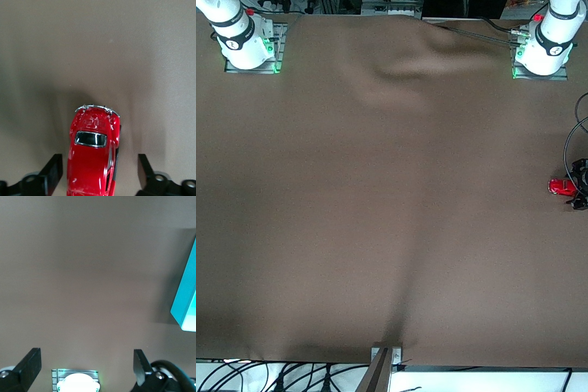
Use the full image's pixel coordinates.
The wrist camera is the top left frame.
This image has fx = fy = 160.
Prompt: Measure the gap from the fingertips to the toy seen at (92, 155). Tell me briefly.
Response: The toy seen at (92, 155) lies roughly 0.047m from the fingertips.

